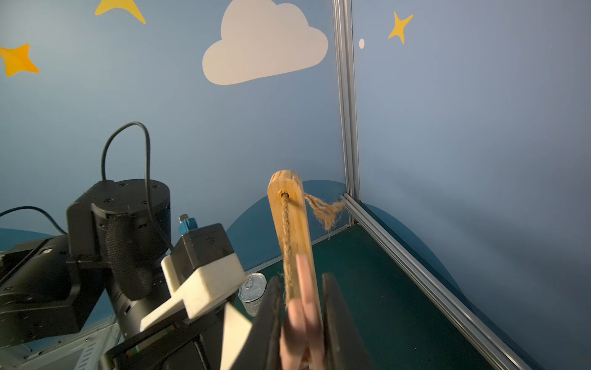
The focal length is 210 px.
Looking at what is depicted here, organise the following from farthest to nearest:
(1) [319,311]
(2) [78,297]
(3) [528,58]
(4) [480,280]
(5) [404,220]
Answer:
(5) [404,220] → (4) [480,280] → (3) [528,58] → (2) [78,297] → (1) [319,311]

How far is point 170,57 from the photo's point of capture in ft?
1.371

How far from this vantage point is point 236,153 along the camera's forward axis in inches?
20.91

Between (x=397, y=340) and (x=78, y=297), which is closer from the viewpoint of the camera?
(x=78, y=297)

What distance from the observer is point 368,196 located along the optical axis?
2.088 ft

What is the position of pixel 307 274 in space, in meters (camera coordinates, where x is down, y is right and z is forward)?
(0.039, 0.005, 0.086)

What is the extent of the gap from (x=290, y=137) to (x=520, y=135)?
1.411ft

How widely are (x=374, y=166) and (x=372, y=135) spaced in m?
0.079

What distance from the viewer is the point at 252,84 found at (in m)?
0.487

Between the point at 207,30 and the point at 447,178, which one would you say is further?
the point at 207,30

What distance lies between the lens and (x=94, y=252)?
0.185 meters

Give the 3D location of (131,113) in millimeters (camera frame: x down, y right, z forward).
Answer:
(-116, -341, 429)

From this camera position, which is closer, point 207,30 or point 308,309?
point 308,309

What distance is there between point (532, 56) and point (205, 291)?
1.324 ft

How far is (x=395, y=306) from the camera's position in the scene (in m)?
0.480

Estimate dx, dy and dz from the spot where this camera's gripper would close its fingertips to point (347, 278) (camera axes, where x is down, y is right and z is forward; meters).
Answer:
(0.213, 0.139, 0.460)

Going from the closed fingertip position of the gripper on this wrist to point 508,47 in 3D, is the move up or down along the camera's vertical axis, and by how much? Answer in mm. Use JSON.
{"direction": "up", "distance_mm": 197}

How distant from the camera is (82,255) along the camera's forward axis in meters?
0.184

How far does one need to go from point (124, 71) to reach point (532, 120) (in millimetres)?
659

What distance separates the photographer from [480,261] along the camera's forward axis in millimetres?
374

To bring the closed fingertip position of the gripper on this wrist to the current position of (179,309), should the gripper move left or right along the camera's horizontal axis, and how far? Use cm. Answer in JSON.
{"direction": "left", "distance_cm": 8.5}

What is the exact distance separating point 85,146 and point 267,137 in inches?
14.97

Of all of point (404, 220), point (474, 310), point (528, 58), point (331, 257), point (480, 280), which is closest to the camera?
point (528, 58)

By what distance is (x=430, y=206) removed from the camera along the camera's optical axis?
438mm

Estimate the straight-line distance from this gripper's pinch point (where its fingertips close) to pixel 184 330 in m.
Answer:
0.116

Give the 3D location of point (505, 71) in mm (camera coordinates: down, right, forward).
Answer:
(-123, 272, 267)

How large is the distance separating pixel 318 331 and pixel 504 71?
1.228 feet
